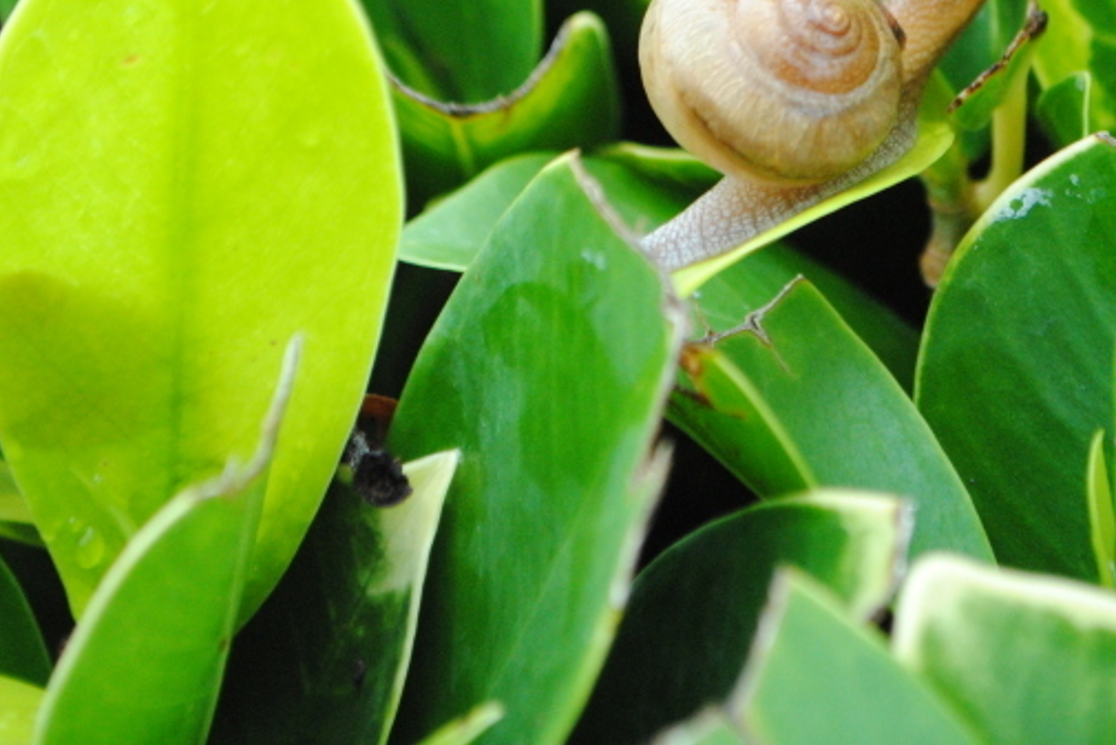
How far does the camera sit from the yellow-green leaf at (x=177, y=204)?
Answer: It's roughly 12.7 cm from the lens.
camera to the snail shell at (x=772, y=63) distance pls
Answer: It's roughly 14.3 cm from the lens.
how about the point at (x=350, y=231), is it farther than 29 cm from the camera
Answer: Nope
distance from camera to the point at (x=356, y=224)?
Answer: Roughly 12.7 cm from the viewpoint.
